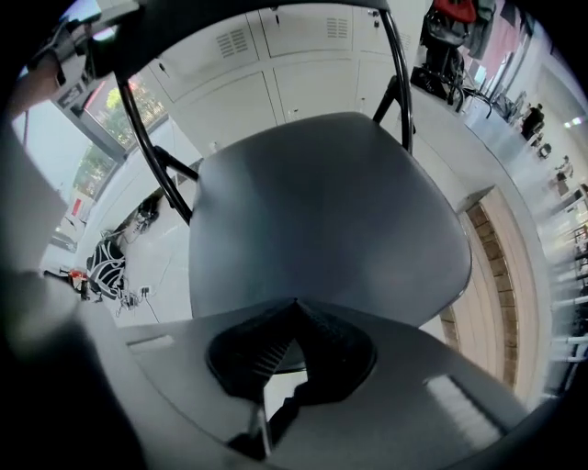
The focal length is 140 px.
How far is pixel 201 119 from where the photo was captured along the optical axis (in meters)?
0.35

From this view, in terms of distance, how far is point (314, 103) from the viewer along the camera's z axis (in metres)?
0.40

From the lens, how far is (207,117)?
0.35 m

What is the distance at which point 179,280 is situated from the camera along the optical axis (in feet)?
2.20
